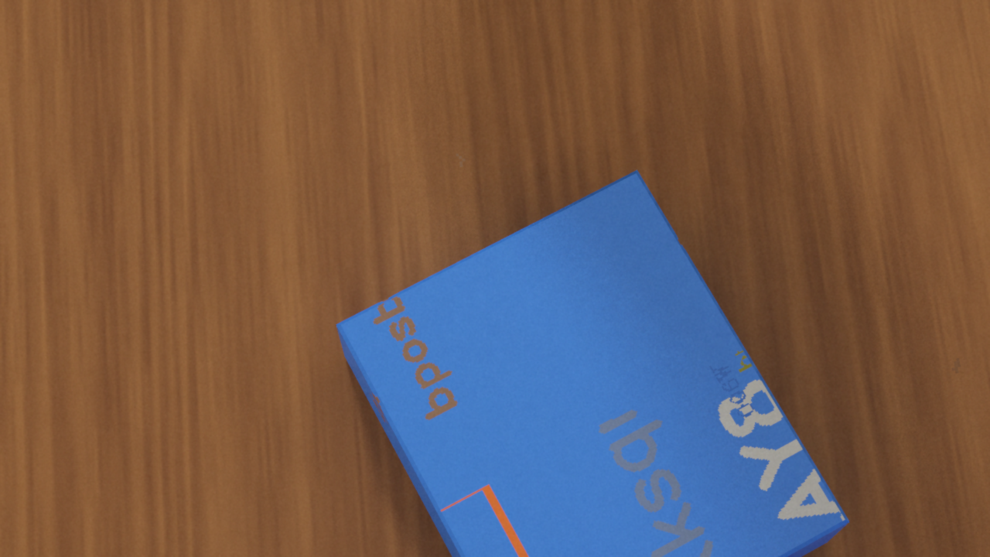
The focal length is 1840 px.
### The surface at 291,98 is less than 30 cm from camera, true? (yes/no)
No.

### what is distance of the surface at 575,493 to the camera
About 38.0 cm.

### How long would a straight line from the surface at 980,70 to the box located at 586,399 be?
About 13.3 cm.

